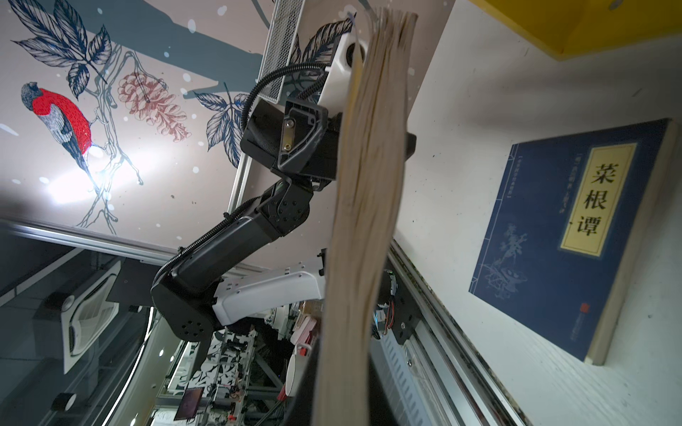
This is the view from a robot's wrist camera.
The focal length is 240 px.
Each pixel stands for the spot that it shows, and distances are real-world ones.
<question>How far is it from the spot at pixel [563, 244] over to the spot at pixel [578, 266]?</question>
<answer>Approximately 23 millimeters.</answer>
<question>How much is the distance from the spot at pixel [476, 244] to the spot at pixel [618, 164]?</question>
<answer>Approximately 159 millimeters.</answer>
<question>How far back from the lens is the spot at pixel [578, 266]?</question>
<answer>Approximately 206 millimeters.</answer>
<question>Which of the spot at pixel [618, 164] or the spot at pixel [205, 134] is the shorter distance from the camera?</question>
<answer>The spot at pixel [618, 164].</answer>
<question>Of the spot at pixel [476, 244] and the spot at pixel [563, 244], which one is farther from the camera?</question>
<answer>The spot at pixel [476, 244].</answer>
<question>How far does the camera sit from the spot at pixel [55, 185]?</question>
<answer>Approximately 605 millimeters.</answer>
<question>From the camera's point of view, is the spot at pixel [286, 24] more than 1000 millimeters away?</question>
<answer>No.</answer>
